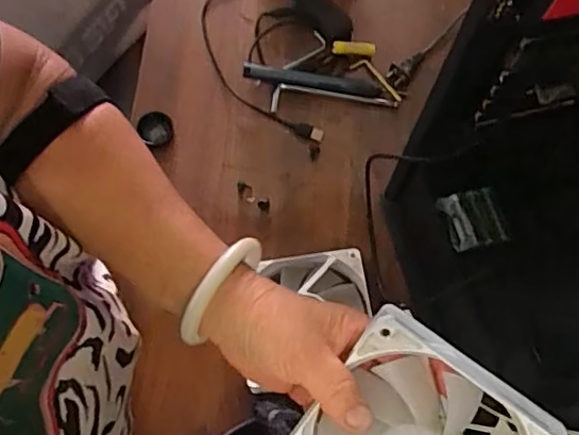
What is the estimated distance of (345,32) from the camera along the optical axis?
27.35 inches

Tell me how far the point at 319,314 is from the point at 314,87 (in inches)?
14.96

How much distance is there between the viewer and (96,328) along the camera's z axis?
37.1 centimetres

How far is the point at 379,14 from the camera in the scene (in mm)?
723

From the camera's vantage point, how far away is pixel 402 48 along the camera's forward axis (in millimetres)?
694

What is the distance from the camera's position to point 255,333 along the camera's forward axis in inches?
13.66

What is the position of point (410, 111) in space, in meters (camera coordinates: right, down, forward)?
(0.139, -0.122, 0.680)

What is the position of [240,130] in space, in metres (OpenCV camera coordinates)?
(-0.054, -0.097, 0.659)

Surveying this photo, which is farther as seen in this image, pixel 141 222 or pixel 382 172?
pixel 382 172

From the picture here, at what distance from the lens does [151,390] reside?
1.881ft

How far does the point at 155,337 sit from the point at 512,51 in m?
0.402

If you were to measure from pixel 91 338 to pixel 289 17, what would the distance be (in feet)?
1.543

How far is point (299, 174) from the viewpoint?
644mm

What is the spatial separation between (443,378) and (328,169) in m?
0.338

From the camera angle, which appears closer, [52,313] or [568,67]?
[52,313]

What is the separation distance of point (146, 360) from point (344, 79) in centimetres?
36.4

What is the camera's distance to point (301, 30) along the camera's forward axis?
0.696 metres

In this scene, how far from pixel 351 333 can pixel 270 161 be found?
33.1cm

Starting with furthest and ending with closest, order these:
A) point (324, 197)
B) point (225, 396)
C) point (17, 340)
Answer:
point (324, 197)
point (225, 396)
point (17, 340)

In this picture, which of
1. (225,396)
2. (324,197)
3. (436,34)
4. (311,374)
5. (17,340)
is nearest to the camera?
(17,340)

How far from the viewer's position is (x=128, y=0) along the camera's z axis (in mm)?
919

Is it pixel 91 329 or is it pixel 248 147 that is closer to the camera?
pixel 91 329

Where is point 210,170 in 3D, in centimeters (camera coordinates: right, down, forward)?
(-8.5, -5.1, 64.4)
